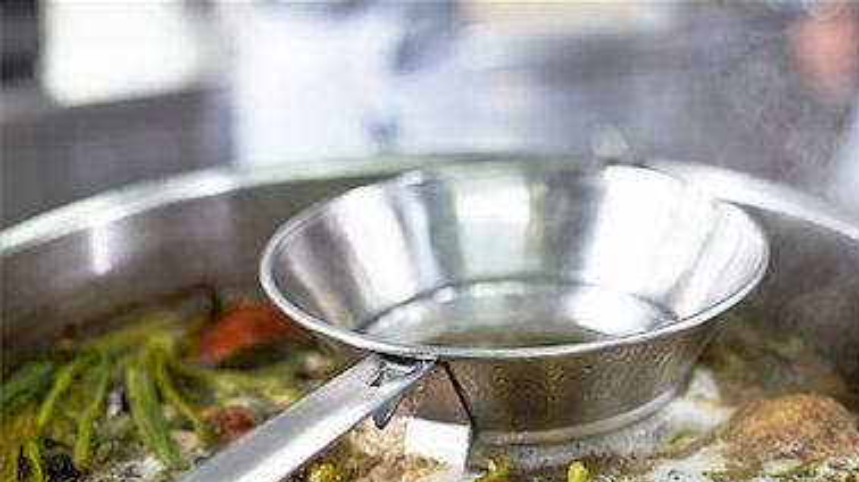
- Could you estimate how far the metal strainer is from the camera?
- Roughly 102 cm
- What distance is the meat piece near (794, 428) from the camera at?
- Roughly 95 cm
